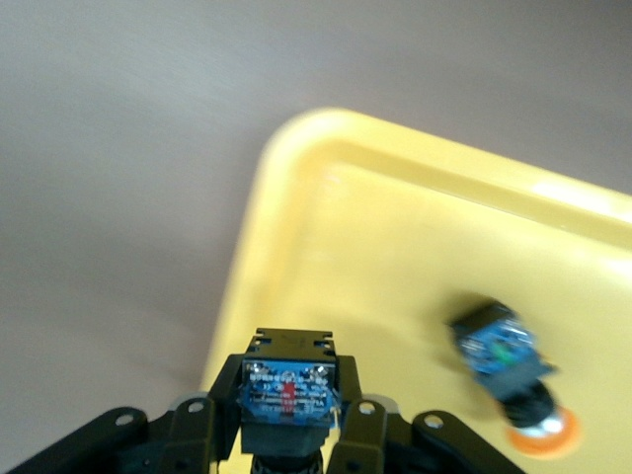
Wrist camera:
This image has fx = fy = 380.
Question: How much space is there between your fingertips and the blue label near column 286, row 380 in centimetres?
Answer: My estimate: 3.7 centimetres.

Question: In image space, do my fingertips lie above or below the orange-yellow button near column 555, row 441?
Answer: In the picture, the fingertips are above the orange-yellow button near column 555, row 441.

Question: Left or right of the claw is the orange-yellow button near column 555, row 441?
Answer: Right, no doubt.

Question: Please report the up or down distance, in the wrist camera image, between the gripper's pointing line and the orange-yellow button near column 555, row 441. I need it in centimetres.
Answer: A correction of 5.9 centimetres down.

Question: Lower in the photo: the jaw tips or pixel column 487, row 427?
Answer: Pixel column 487, row 427 is lower in the photo.

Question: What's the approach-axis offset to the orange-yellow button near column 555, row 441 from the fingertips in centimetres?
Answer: About 4.0 centimetres along the axis.

